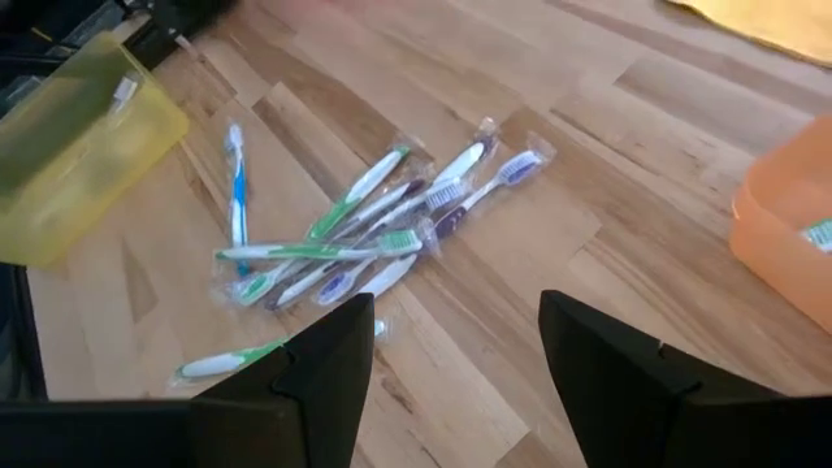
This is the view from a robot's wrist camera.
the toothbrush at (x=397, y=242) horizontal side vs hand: left
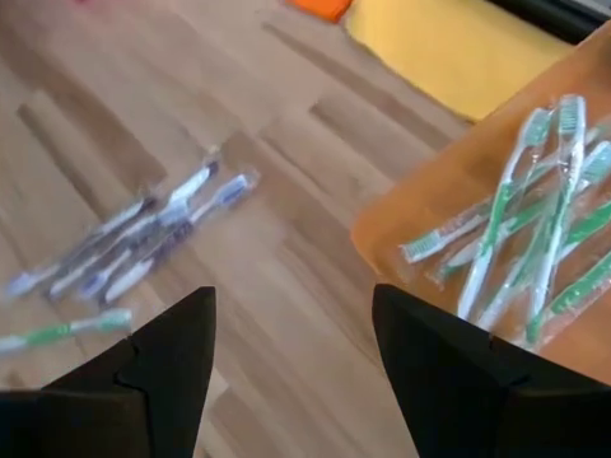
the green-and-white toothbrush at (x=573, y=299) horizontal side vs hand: right
